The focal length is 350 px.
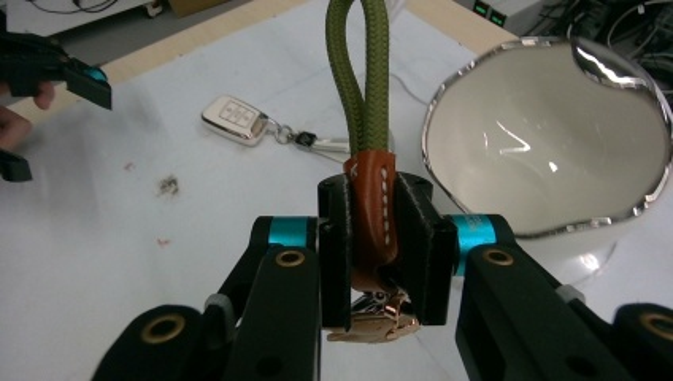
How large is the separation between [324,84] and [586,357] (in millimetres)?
345

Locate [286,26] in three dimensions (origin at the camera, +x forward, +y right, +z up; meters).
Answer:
(0.427, -0.062, 0.203)

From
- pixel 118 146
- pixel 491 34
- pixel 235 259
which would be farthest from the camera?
pixel 491 34

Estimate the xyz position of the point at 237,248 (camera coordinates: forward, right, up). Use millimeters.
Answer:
(267, -76, -45)

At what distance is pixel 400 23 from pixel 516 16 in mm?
1109

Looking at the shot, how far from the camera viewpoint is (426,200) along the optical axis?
87 millimetres

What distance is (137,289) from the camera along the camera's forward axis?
0.255 metres

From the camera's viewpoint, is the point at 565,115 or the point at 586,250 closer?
the point at 586,250

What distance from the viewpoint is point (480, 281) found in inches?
2.57

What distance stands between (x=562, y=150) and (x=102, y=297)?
347 mm

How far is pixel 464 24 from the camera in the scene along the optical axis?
0.427 metres

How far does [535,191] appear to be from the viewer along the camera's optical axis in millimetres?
256

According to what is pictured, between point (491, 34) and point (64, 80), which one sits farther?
point (491, 34)

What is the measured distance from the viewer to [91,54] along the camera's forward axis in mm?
1470

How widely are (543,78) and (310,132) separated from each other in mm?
185

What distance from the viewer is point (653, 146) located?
0.560ft

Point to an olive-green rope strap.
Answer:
(361, 75)

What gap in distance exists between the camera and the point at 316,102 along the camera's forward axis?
348 millimetres
